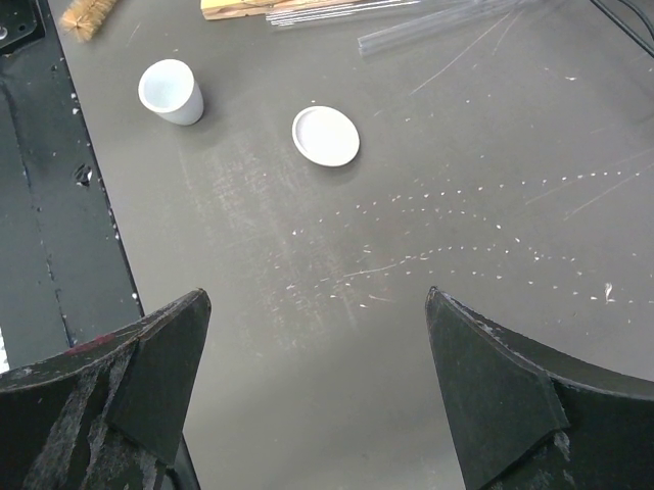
how far left or right do the fingers have to go to be in line with the amber-bristled brush
[centimeters] Roughly is fine. Use signs: + is right.
Answer: -22
how far left or right do the fingers have to go to be in line with the small white cup-like dish at column 169, row 91
[centimeters] Roughly is fine. Positive means right.
Answer: -12
How far must you still advance to be level with the small white cup-like dish at column 169, row 91 in centimeters? Roughly is fine.
Answer: 22
